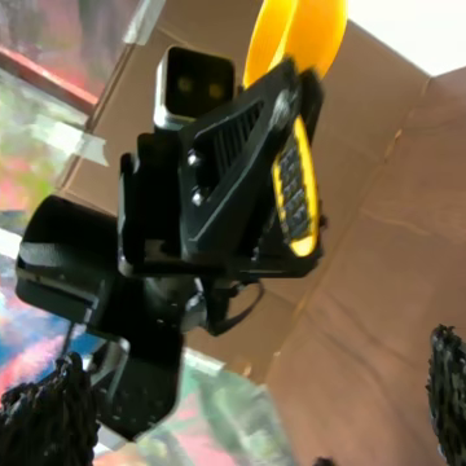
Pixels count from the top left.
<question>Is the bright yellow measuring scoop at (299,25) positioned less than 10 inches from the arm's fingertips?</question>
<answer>Yes</answer>
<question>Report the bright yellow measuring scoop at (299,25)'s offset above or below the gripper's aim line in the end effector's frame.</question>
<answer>Up: 3.0 inches</answer>
